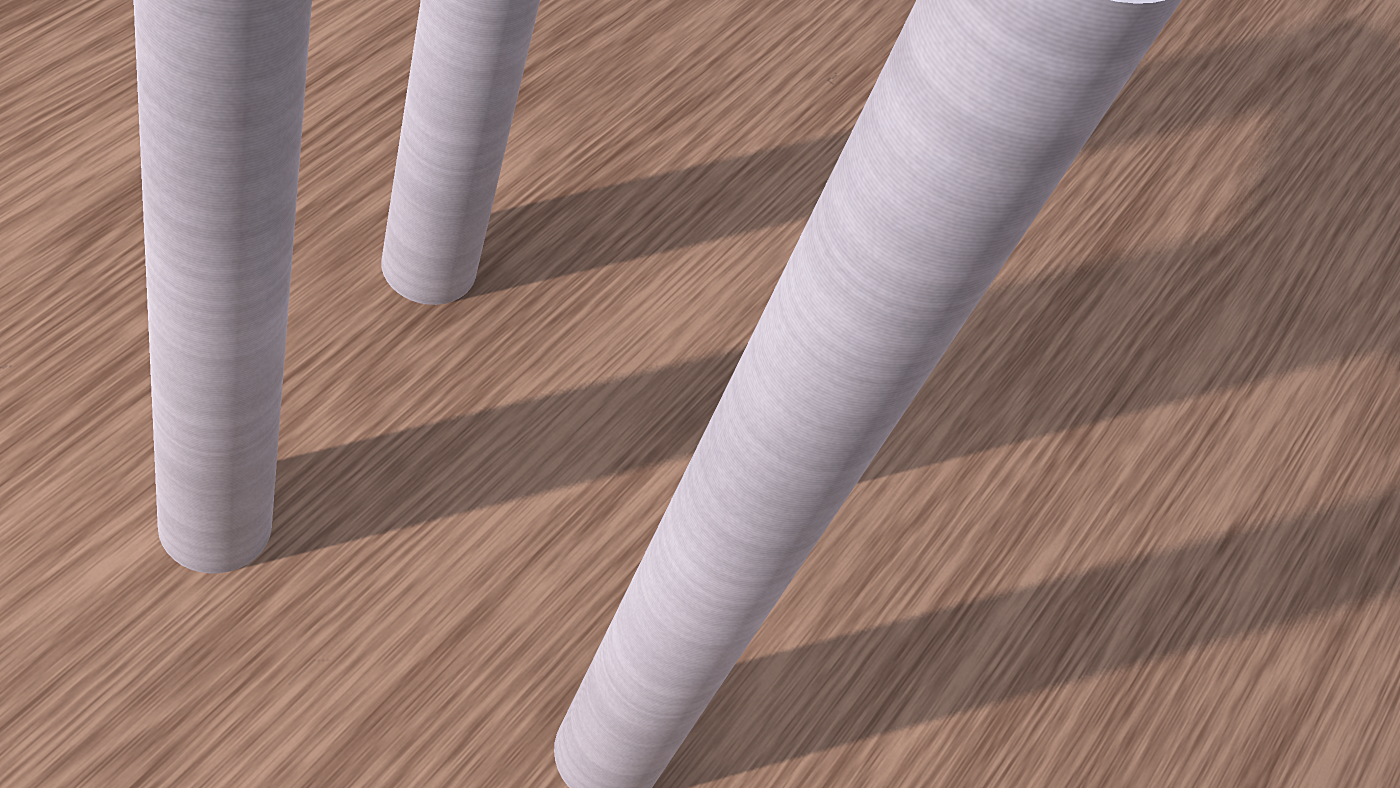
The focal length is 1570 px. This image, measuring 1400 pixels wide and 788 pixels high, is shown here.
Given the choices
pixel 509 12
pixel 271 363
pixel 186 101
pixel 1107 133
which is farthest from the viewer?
pixel 1107 133

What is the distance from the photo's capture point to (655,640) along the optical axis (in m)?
0.29

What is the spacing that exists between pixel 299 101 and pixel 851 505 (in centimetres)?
21.4

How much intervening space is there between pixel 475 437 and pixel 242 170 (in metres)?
0.16

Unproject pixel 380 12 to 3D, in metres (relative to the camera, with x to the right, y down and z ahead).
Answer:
(-0.097, -0.116, 0.477)

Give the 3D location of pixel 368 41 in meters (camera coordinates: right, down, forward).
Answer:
(-0.099, -0.105, 0.469)

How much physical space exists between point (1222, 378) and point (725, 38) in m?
0.19

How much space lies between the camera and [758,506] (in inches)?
9.73

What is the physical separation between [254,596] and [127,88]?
0.16m

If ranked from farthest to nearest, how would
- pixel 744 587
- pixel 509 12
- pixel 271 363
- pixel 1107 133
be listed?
pixel 1107 133 → pixel 509 12 → pixel 271 363 → pixel 744 587

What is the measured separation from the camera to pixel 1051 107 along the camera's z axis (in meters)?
0.17

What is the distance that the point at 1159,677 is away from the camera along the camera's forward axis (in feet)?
1.37

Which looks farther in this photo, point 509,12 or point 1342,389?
point 1342,389

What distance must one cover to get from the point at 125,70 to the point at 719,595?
0.27m

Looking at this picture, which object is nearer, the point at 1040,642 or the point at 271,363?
the point at 271,363

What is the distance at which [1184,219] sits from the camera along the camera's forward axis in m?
0.52

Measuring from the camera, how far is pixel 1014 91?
17.2 cm

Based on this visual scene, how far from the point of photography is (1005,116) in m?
0.17

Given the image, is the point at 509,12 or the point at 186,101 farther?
the point at 509,12

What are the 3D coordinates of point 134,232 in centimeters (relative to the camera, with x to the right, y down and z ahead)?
(-14.8, -4.2, 41.0)

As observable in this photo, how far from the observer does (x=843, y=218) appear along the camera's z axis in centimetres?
20.0

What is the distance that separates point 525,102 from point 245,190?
0.732ft

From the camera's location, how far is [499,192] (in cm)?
45.0
